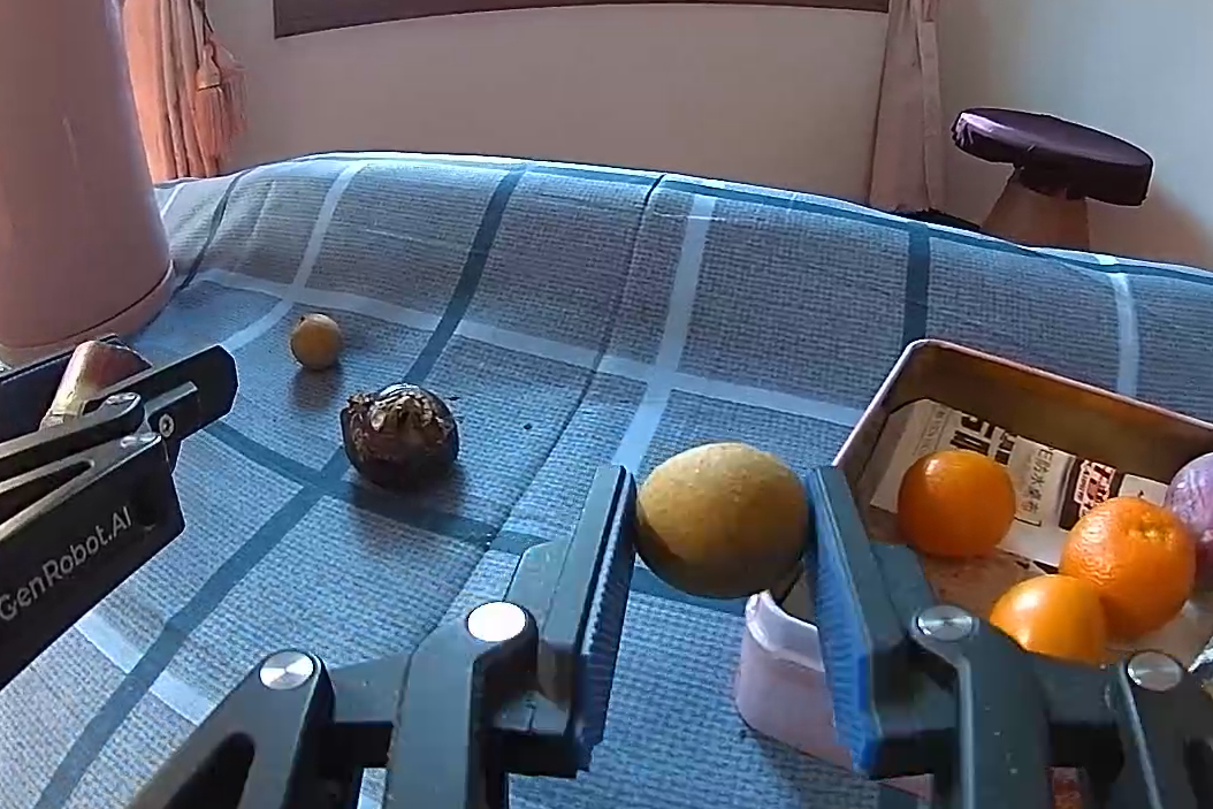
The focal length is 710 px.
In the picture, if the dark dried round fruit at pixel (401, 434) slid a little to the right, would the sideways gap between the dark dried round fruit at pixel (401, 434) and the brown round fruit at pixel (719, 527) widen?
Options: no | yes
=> no
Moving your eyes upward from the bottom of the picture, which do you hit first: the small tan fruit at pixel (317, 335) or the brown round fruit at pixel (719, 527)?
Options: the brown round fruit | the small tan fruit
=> the brown round fruit
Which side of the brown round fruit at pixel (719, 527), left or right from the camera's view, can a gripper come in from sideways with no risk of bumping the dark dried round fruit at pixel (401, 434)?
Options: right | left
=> right
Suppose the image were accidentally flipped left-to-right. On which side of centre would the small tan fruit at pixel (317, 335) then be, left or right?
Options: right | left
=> right
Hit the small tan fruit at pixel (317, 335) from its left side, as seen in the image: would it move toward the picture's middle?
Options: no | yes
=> yes
